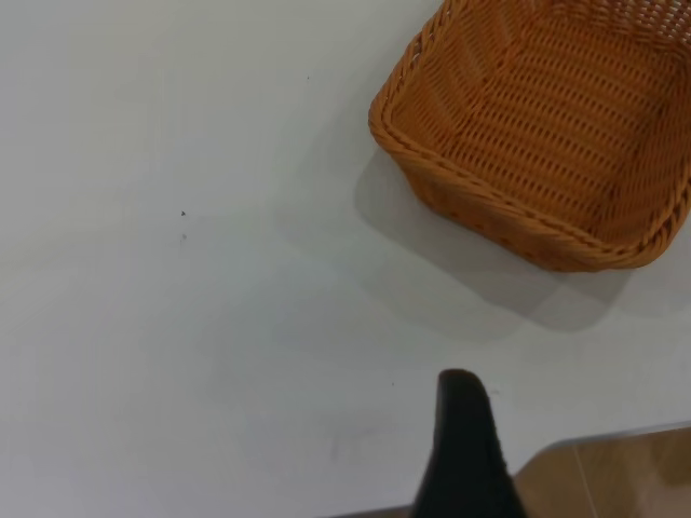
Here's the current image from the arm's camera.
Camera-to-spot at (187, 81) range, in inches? Around 21.7 inches
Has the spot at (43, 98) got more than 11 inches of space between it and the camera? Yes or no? Yes
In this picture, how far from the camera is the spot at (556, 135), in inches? Around 19.9 inches
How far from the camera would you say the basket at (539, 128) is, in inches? Around 20.1 inches
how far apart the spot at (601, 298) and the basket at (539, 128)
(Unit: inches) Around 5.6 inches
